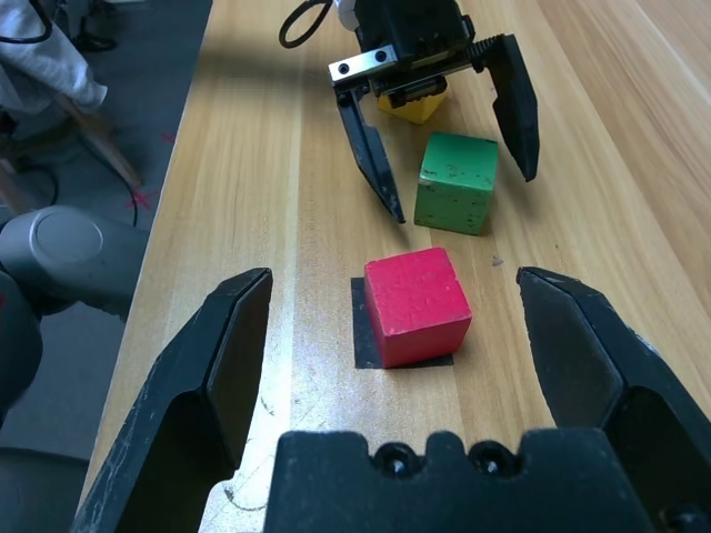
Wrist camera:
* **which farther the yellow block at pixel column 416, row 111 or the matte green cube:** The yellow block.
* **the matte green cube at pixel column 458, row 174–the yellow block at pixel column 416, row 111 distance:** 10.1 cm.
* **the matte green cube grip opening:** 4.0 cm.
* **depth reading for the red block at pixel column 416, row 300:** 19.8 cm.
